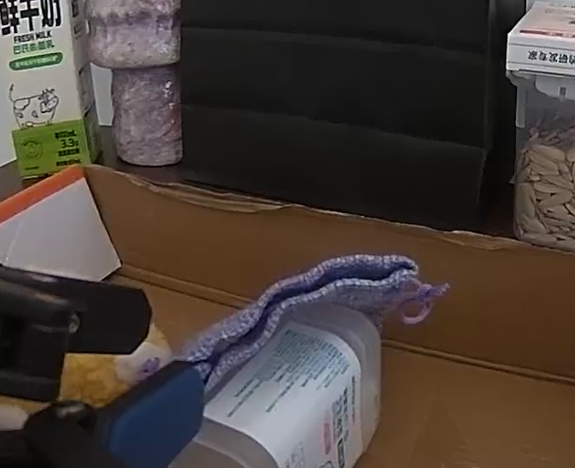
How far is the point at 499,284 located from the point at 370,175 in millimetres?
192

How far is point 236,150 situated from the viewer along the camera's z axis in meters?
0.511

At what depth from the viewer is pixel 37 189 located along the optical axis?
349mm

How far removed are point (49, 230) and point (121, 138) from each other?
9.49 inches

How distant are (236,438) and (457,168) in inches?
11.16

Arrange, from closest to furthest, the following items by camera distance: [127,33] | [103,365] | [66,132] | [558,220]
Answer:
[103,365] < [558,220] < [127,33] < [66,132]

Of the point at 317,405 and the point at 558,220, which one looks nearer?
the point at 317,405

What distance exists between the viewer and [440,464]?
0.246 metres

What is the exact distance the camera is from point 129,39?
513 millimetres

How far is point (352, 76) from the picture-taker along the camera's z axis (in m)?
0.434

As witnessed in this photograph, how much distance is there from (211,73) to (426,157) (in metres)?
0.187

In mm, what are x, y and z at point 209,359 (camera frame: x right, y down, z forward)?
(-24, 38, 192)

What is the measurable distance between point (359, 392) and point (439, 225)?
23.3 cm

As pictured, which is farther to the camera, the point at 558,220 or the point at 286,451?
the point at 558,220

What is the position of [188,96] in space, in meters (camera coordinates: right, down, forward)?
(-0.083, -0.111, 0.519)

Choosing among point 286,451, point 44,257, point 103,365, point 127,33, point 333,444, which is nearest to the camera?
point 286,451

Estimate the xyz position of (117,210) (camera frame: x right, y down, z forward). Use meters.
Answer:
(-0.102, -0.014, 0.379)

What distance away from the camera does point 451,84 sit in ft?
1.301

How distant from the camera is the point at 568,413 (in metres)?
0.261

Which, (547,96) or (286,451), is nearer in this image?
(286,451)

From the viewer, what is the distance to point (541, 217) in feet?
1.302

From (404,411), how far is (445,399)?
2.0cm

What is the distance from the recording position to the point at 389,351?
1.035ft
